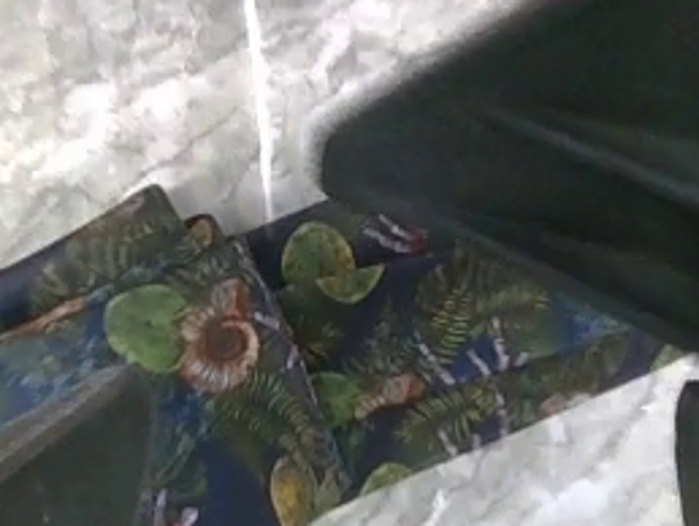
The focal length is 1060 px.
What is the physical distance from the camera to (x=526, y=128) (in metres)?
0.163

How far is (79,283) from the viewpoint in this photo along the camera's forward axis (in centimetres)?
20.6

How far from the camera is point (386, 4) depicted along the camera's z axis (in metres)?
0.271

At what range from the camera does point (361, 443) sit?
255 millimetres

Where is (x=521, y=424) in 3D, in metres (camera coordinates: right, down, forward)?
(0.045, 0.042, 0.273)

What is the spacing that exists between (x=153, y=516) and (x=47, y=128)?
0.318 feet

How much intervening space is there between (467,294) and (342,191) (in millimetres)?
84

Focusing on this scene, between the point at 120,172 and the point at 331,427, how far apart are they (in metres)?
0.077

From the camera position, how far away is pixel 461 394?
0.864 ft

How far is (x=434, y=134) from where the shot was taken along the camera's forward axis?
6.77 inches

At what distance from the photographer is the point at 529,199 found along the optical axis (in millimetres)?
169

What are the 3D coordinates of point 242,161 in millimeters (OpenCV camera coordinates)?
(-25, -24, 261)

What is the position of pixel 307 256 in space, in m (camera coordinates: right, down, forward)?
(-0.010, -0.002, 0.259)

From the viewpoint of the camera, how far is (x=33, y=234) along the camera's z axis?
0.813 feet

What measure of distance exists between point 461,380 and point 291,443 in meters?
0.061

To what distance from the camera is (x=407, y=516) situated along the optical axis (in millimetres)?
270

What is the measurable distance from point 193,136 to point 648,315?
0.439 ft

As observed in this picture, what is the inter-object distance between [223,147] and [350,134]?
8.6 cm
